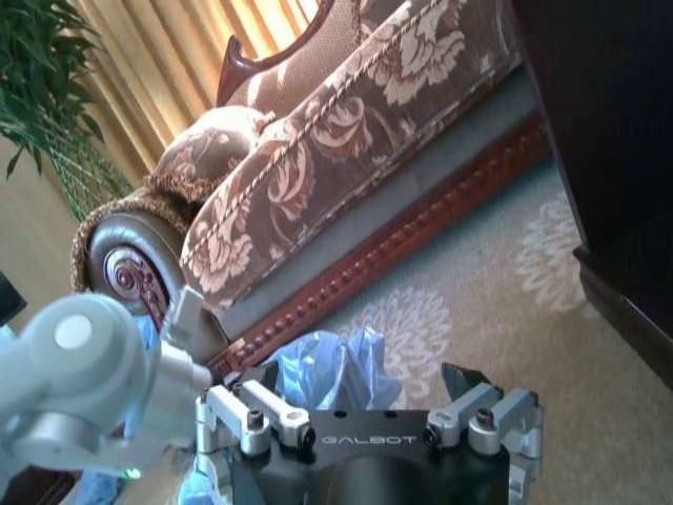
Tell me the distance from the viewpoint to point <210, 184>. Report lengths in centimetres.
101.1

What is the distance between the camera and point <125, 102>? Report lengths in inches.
97.0

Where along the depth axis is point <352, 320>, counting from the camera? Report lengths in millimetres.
1051

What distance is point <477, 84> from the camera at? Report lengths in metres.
0.726

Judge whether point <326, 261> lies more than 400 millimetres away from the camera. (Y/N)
Y.

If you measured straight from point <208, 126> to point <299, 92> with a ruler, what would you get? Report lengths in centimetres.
60.2

